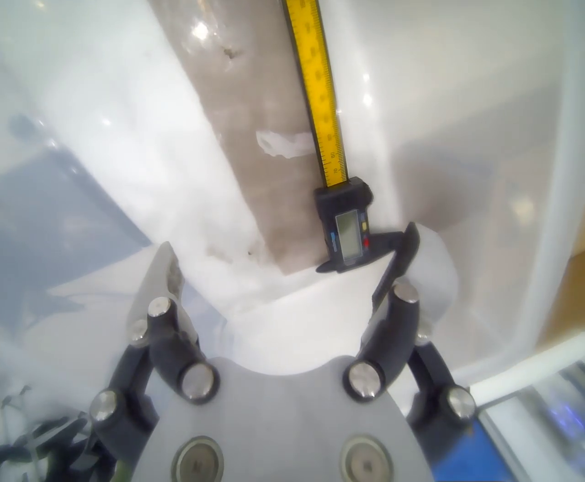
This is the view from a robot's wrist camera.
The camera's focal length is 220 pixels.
(1) Depth of the surface at [471, 153] from the viewer (millimetres)? No need to be exact. Tell me briefly.
Solution: Depth: 141 millimetres.
(2) With the surface at [69, 120] as zero, what's the depth of the surface at [113, 270] (millimetres)? No need to be exact. Tell me briefly.
Solution: 56 millimetres.
(3) In this picture, how far from the camera is the surface at [119, 26] (millimetres)? No need to be exact. Tell me briefly.
Solution: I'd say 94 millimetres.
(4) Work out how far the surface at [498, 59] is from the camera's viewpoint. Answer in millimetres. No need to be exact. Tell me briefly.
Solution: Close to 113 millimetres.
(5) Report the depth value at the surface at [280, 217]. Answer in millimetres. No need to be exact. Tell me briefly.
Solution: Approximately 155 millimetres.
(6) Tell me the distance from the viewpoint to the surface at [454, 84]. Answer in millimetres. No need to be exact. Tell me briefly.
Solution: Depth: 121 millimetres.
